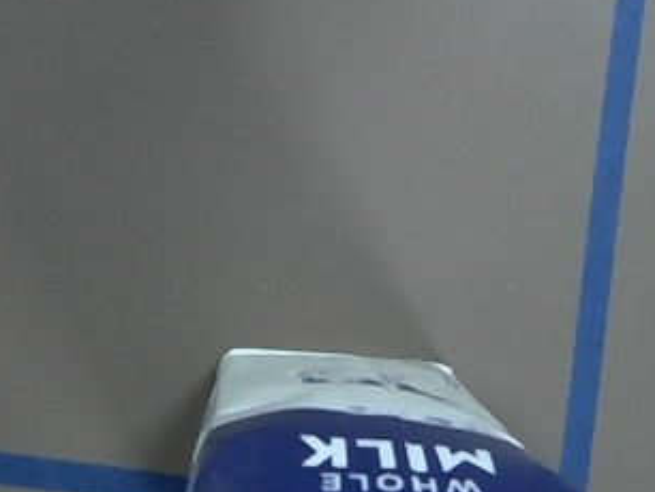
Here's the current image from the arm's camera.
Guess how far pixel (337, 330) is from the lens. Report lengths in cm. 32.4 centimeters.
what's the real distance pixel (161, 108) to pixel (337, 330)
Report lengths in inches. 3.6 inches.
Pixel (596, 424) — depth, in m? 0.332 meters.
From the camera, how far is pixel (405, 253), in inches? 12.8 inches.
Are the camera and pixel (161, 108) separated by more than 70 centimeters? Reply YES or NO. NO.
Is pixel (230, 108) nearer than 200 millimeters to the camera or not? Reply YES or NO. NO.
